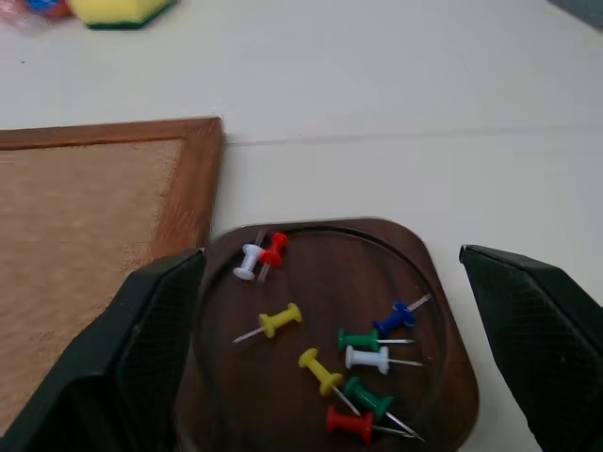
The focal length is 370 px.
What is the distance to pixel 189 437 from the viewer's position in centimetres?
10.4

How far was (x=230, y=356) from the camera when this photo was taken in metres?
0.125

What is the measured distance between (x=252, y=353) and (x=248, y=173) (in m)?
0.095

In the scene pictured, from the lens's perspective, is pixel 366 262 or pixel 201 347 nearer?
pixel 201 347

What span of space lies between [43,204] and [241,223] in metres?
0.096

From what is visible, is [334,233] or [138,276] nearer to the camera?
[138,276]

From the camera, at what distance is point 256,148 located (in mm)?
204

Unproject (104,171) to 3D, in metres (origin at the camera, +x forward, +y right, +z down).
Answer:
(0.190, -0.100, -0.028)

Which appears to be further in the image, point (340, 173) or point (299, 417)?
point (340, 173)

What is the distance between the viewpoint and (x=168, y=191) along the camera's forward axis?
17.9 cm

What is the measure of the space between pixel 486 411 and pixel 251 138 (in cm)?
16.6

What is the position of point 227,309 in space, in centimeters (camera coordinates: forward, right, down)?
(13.7, -2.6, 3.1)

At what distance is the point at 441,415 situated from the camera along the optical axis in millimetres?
109

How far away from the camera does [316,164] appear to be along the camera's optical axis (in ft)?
0.641

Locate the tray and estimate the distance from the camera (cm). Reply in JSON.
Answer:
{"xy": [428, 376], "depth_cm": 11.7}

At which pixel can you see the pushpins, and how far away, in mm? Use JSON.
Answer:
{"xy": [366, 358], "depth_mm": 121}

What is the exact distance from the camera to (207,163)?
7.43 inches

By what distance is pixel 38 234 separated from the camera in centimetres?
16.1

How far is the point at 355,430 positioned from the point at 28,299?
0.126 metres
